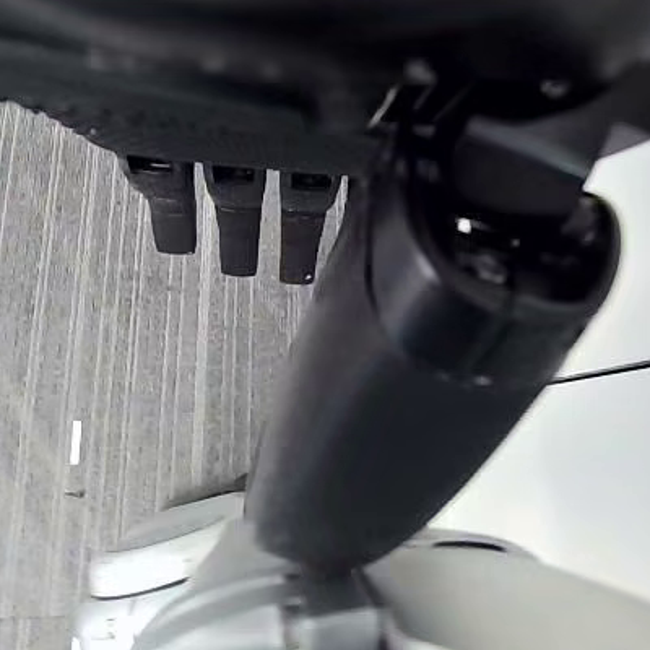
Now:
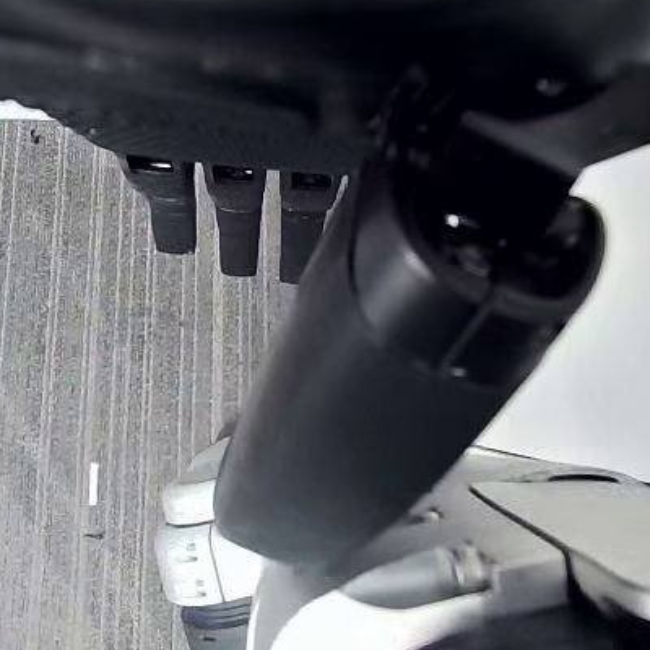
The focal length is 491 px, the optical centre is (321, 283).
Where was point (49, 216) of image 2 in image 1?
[44, 183]
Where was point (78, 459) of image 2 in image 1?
[62, 417]
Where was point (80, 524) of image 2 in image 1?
[61, 482]
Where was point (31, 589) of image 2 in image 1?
[9, 546]
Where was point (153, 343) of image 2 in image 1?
[140, 307]
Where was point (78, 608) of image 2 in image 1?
[55, 567]
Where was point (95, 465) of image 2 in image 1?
[78, 424]
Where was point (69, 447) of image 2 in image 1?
[53, 406]
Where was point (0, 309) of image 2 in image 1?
out of view
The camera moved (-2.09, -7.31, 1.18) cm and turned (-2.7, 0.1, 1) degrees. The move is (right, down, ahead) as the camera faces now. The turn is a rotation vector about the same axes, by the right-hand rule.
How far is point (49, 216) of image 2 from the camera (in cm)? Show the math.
Match in image 1: (44, 183)
Lens distortion: small
Without the rotation = (44, 183) rotated by (2.7, -0.1, -1) degrees = (38, 163)
Parallax in y = 163 - 216 = -53 px
Pixels from centre = 163 - 283 = -120 px
Depth = (focal length × move down - pixels from centre × move ahead) / parallax = (491 × (-7.31) - (-120) × 1.18) / (-53) = (-3589.21 - (-141.6)) / (-53) = -3447.61 / (-53) = 65.0 cm
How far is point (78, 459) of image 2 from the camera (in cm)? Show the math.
Match in image 1: (62, 417)
Lens distortion: small
Without the rotation = (62, 417) rotated by (2.7, -0.1, -1) degrees = (66, 397)
Parallax in y = 397 - 459 = -62 px
Pixels from centre = 397 - 283 = 114 px
Depth = (focal length × move down - pixels from centre × move ahead) / parallax = (491 × (-7.31) - 114 × 1.18) / (-62) = (-3589.21 - 134.52) / (-62) = -3723.73 / (-62) = 60.1 cm
